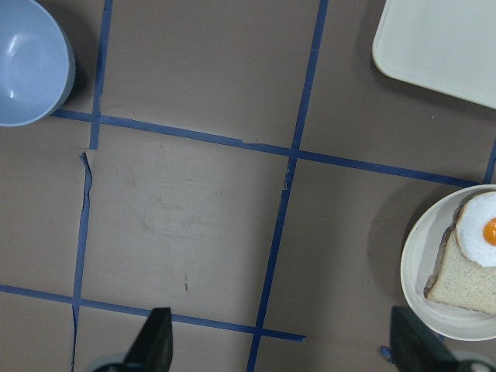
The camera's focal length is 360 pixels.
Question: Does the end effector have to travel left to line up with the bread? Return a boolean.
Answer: false

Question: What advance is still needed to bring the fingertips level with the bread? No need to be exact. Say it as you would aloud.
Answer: two hundred seventy-eight millimetres

